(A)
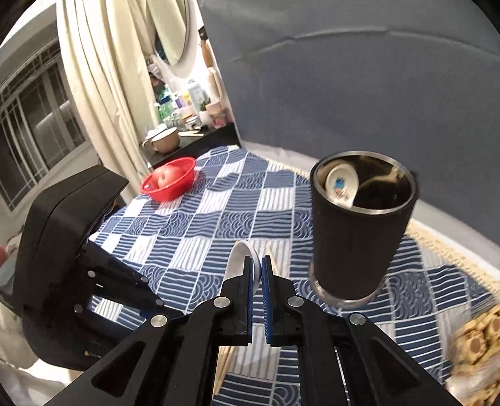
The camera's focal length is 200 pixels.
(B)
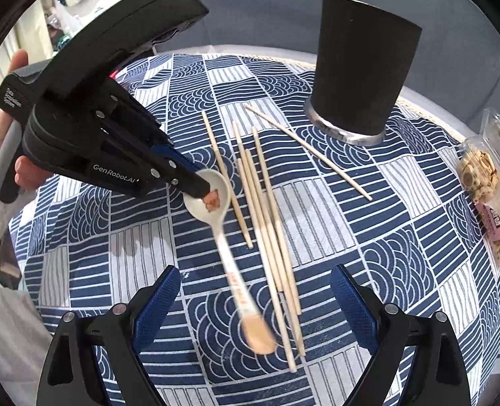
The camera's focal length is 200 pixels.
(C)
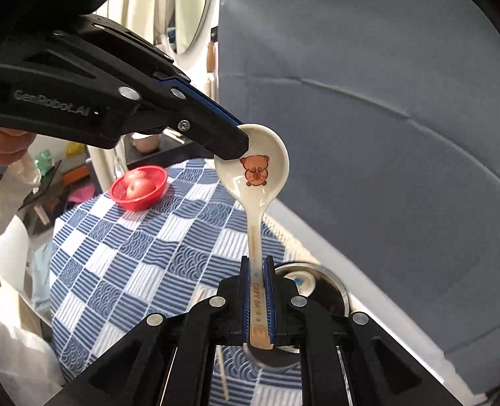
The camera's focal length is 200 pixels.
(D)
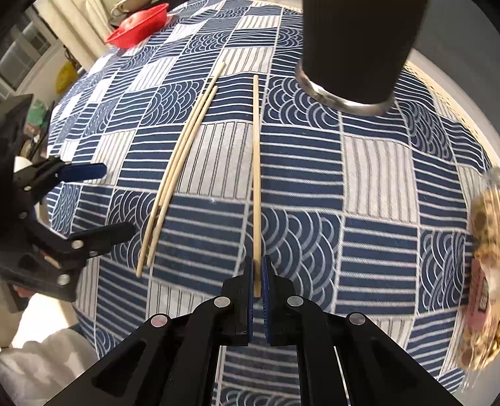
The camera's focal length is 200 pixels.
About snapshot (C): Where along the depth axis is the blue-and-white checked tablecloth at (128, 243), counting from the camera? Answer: About 404 mm
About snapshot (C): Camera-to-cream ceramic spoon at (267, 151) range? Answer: About 113 mm
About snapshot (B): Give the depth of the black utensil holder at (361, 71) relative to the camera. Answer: About 138 mm
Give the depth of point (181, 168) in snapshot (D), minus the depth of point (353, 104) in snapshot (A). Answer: -150 mm
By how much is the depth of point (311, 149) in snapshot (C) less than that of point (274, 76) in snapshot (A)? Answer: 64 mm
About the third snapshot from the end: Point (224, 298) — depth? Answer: About 137 mm
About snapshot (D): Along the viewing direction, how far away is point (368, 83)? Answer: About 131 mm
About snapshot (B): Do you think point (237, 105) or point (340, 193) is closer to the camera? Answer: Point (340, 193)
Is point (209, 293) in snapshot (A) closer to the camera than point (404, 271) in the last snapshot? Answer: Nope
